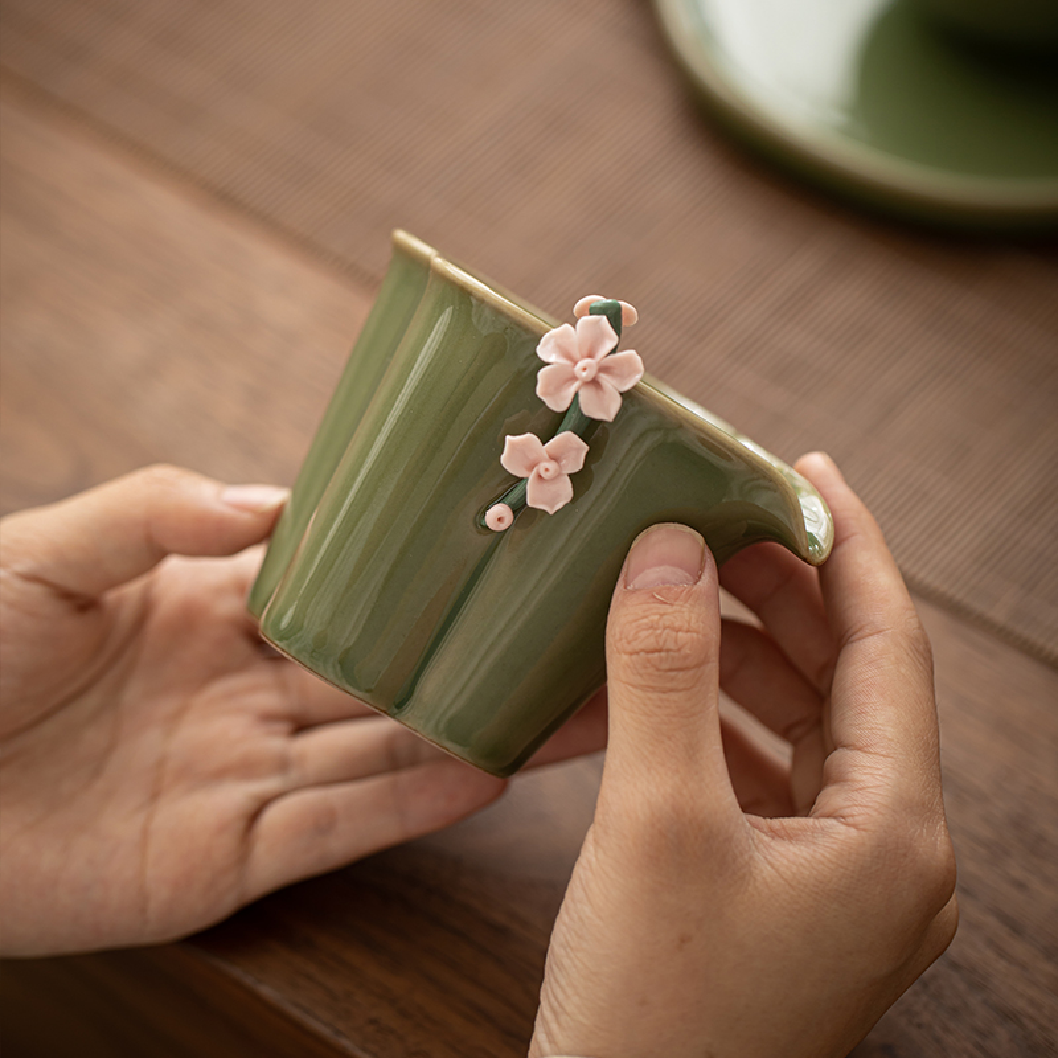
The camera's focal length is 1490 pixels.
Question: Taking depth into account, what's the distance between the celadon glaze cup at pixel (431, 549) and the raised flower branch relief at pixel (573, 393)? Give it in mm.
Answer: 42

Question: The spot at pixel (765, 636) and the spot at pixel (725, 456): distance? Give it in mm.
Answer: 112

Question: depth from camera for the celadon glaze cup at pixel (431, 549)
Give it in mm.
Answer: 269

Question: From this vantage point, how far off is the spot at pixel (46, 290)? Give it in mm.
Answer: 403

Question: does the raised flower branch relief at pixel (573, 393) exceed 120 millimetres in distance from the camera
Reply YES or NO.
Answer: YES

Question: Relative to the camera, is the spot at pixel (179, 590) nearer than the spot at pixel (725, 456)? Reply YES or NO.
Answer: NO

